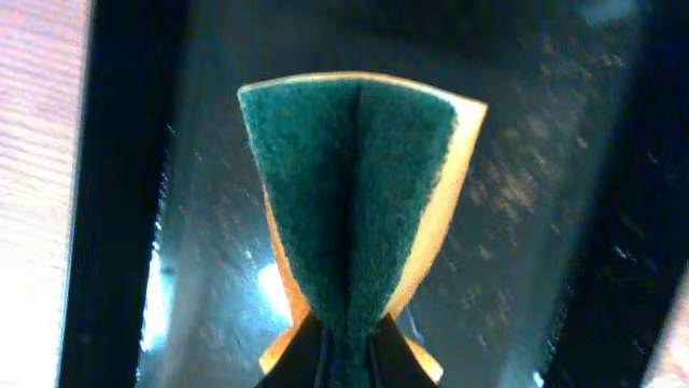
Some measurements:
Relative to the camera, the surface at x=446, y=21 sits at a depth of 132 mm.
The z-distance from the camera to the surface at x=496, y=138 is 139 mm.
Measured from the camera, the closer of the surface at x=67, y=129 and the surface at x=306, y=326 is the surface at x=306, y=326.
The surface at x=306, y=326 and the surface at x=446, y=21 sit about 119 mm from each other.
The z-distance from the camera to the surface at x=226, y=274 is 146 mm.
The surface at x=33, y=203 sits 142 mm from the camera.
